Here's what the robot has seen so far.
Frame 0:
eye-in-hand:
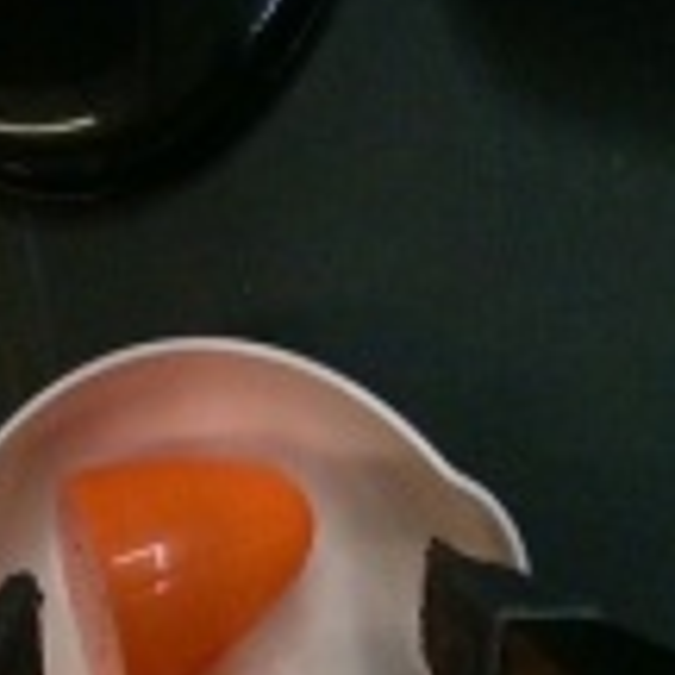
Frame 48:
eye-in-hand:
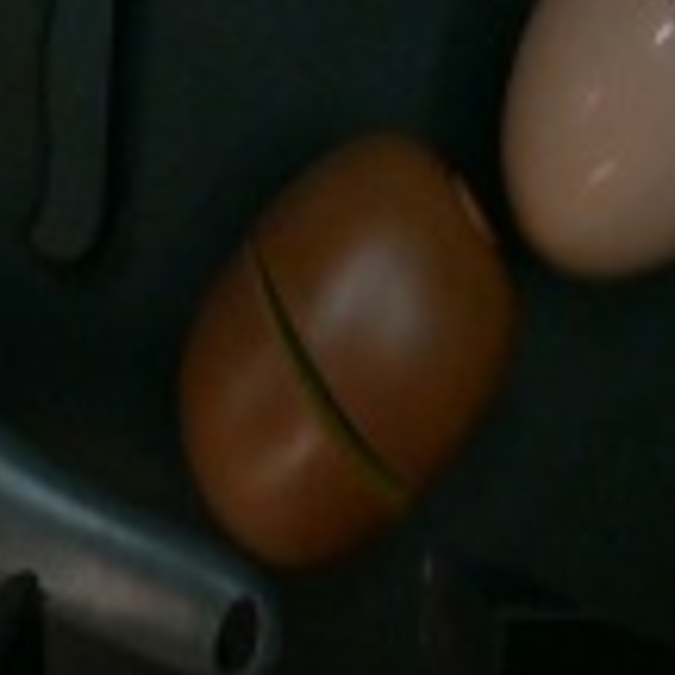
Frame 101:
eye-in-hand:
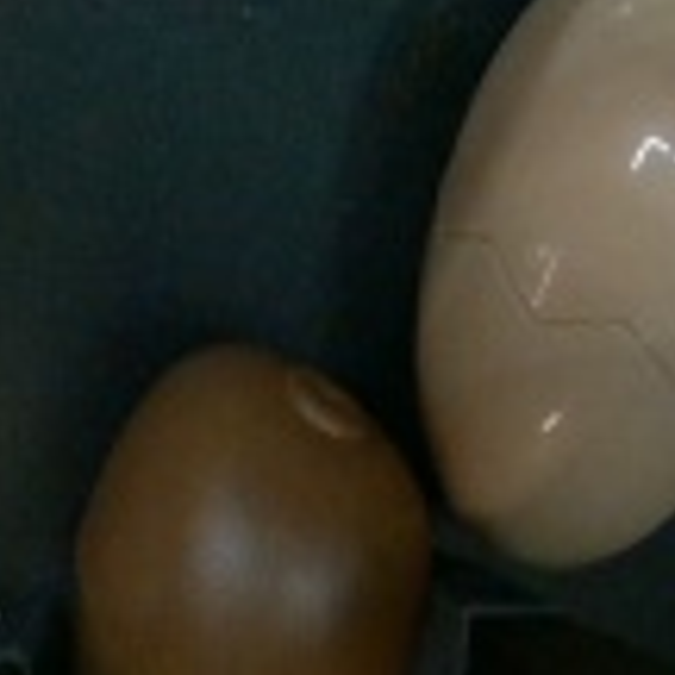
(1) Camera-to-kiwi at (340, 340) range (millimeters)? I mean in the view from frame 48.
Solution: 158
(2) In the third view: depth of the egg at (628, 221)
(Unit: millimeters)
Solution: 102
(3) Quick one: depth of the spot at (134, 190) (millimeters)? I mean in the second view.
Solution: 184
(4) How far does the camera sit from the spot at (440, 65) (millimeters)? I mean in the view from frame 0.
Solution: 182
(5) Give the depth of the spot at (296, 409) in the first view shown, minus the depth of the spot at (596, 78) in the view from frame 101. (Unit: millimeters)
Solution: 58
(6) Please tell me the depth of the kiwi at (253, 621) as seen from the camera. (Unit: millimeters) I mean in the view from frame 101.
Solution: 109
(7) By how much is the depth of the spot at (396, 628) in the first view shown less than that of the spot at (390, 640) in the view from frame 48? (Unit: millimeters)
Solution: 33
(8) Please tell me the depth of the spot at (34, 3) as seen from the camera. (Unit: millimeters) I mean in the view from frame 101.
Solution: 125
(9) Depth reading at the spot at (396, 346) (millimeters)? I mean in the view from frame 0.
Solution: 177
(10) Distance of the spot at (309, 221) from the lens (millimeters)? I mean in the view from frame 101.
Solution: 137
